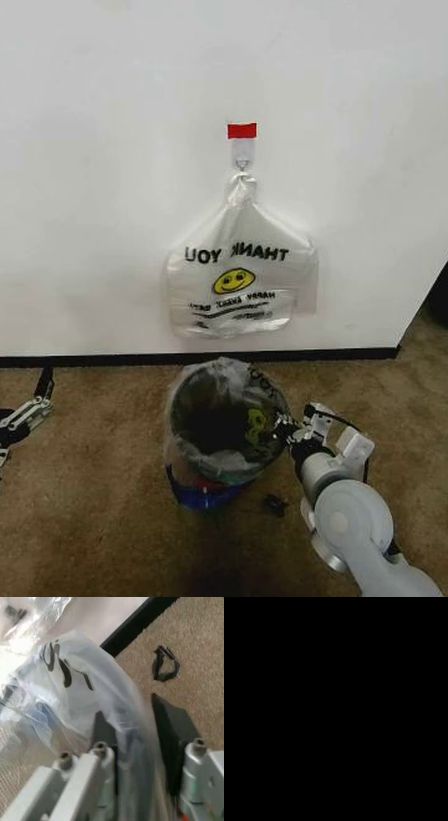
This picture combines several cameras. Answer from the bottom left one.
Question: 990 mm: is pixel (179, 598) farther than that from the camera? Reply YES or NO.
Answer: NO

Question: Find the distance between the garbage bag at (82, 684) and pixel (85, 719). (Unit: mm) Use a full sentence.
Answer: Between the garbage bag at (82, 684) and pixel (85, 719), the distance is 22 mm.

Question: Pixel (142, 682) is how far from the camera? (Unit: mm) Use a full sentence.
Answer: The image puts pixel (142, 682) at a depth of 423 mm.

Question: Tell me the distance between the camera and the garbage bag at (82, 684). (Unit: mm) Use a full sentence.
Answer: The range from the camera to the garbage bag at (82, 684) is 147 mm.

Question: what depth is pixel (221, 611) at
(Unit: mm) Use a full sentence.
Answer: Relative to the camera, pixel (221, 611) sits at a depth of 349 mm.

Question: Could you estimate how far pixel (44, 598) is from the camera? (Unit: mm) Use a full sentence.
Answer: Pixel (44, 598) has a depth from the camera of 297 mm.

